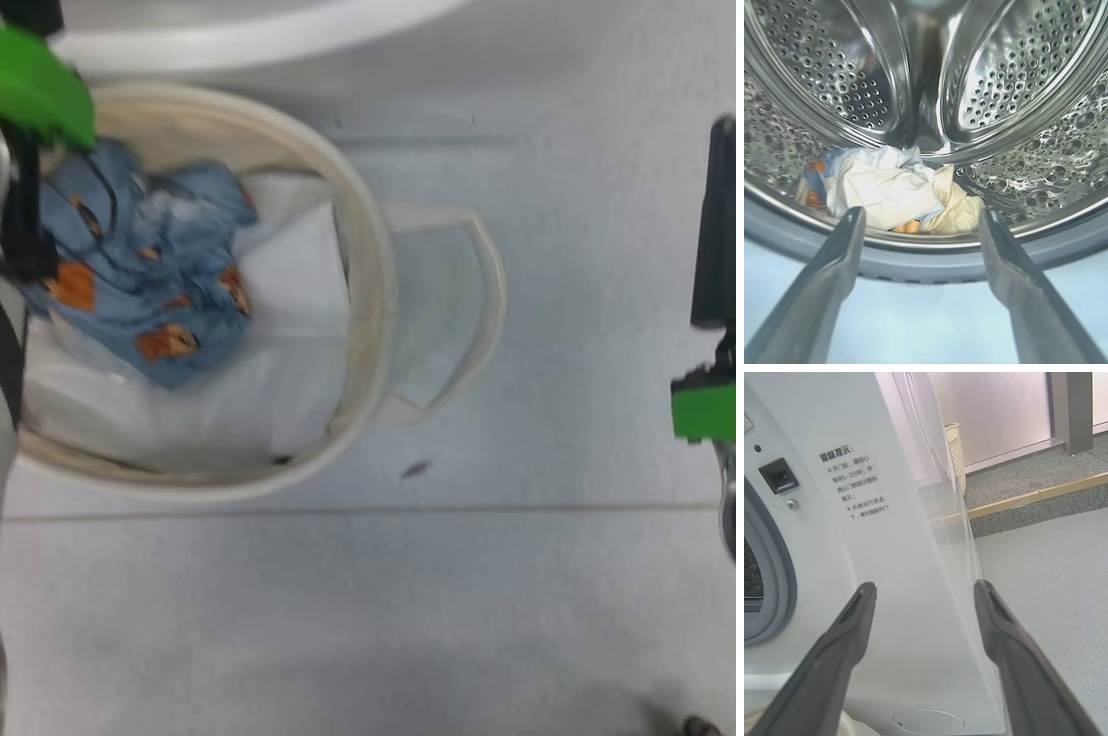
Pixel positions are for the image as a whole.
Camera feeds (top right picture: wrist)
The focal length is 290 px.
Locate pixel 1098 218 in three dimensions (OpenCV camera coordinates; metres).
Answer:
(0.100, 0.022, 0.164)

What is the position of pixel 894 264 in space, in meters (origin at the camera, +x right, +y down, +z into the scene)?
(-0.022, 0.056, 0.193)

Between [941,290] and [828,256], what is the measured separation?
0.12 m

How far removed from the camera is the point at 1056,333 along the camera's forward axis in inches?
2.36

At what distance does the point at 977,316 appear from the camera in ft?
0.54

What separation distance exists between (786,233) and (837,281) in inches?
5.28

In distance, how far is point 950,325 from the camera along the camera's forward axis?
163mm

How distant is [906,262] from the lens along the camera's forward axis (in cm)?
19.5

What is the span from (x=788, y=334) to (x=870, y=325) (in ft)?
0.37

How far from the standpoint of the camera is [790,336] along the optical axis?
0.194 feet

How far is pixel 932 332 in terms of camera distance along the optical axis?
161 millimetres

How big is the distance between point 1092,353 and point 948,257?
0.15 meters

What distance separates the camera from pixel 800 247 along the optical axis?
0.614 ft

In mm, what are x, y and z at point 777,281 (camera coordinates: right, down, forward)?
(-85, 58, 163)

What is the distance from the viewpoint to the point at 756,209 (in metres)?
0.19

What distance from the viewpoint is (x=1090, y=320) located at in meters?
0.14

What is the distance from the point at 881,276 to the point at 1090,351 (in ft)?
0.49
